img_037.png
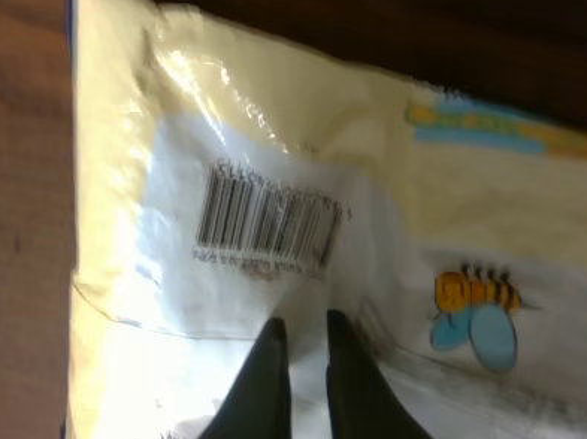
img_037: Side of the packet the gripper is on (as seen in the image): left
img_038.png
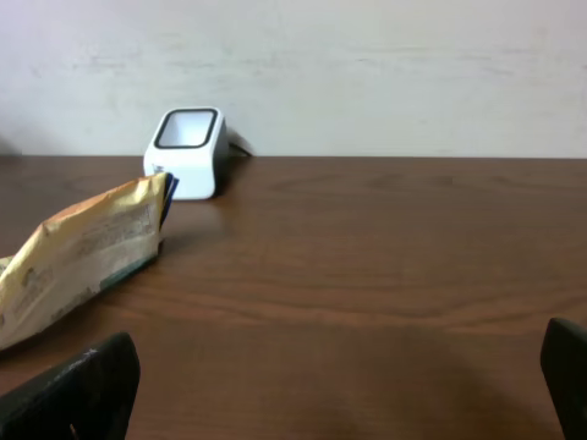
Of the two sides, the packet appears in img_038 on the left.
